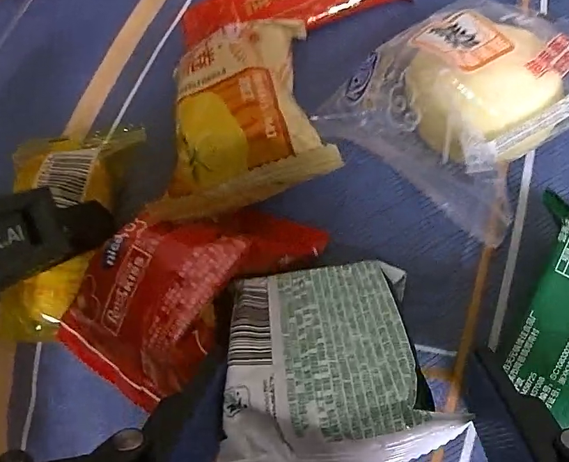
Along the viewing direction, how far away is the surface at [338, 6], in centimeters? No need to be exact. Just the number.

18

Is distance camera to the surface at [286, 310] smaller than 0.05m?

no

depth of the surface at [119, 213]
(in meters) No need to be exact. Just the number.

0.19

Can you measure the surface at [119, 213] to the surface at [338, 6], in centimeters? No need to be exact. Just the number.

14

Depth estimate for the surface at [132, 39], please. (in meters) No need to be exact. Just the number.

0.23

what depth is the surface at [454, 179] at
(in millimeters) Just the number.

115

